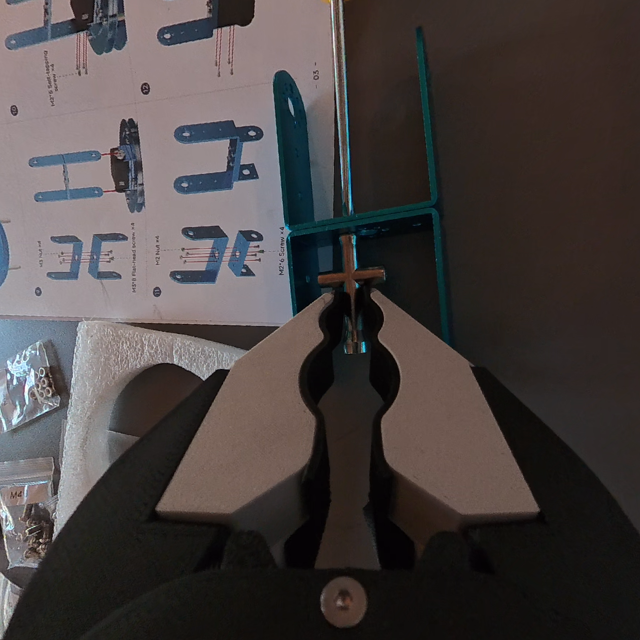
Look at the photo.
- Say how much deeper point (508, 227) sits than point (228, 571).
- approximately 8.6 cm
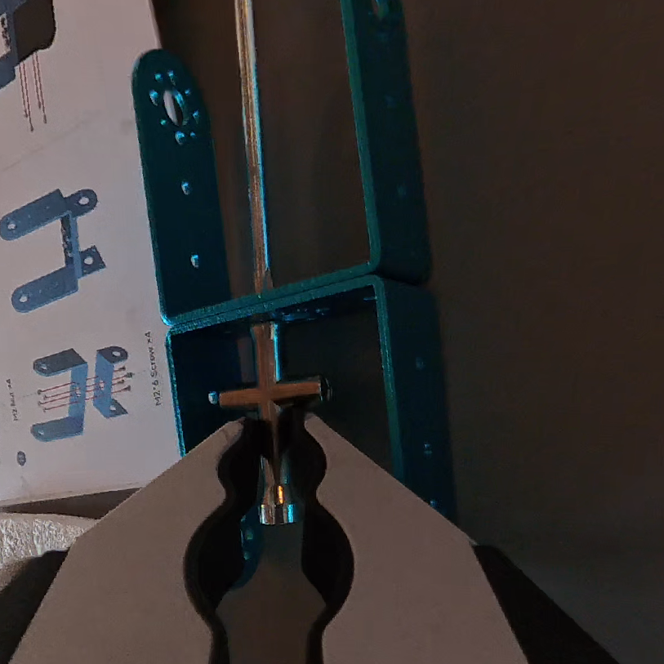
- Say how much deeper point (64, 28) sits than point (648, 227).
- approximately 7.9 cm
